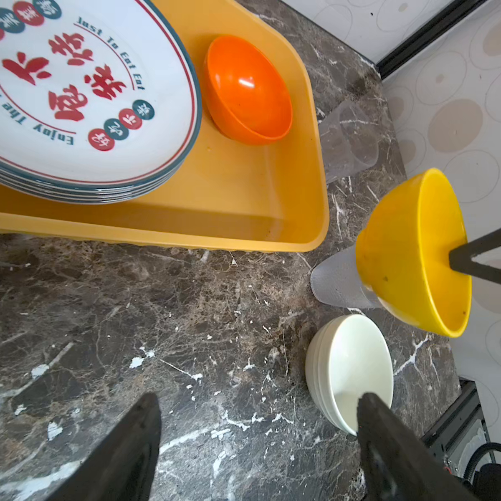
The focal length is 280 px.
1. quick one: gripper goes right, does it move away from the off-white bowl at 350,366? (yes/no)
no
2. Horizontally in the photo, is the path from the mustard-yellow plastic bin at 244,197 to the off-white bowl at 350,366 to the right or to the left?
right
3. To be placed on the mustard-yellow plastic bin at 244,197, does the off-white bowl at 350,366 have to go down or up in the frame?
up
